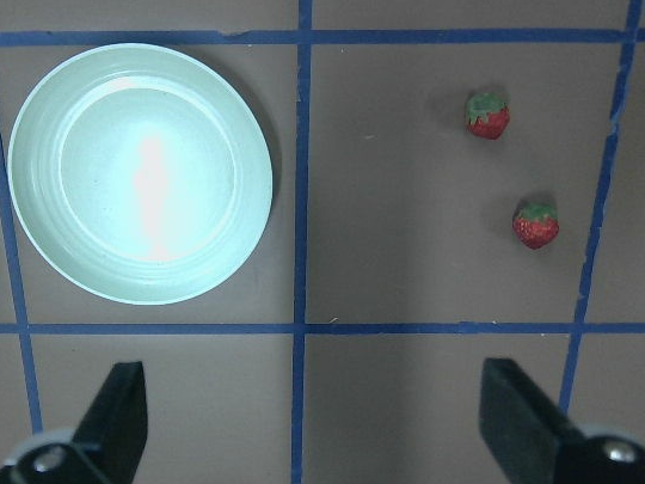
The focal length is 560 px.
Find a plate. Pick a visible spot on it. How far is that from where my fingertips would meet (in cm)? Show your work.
Where the fingertips would meet: pixel (312, 370), depth ≈ 15.9 cm
Plate: pixel (139, 161), depth ≈ 43.3 cm
Ahead = object depth - fingertip depth = 43.3 - 15.9 = 27.4 cm
Right of the fingertips ≈ -11.5 cm
Down from the fingertips ≈ -9.5 cm
Distance = sqrt(ahead^2 + right^2 + down^2) = sqrt(27.4^2 + (-11.5)^2 + (-9.5)^2) = 31.2 cm
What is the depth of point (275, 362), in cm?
49.3
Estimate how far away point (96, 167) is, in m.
0.433
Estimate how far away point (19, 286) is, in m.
0.470
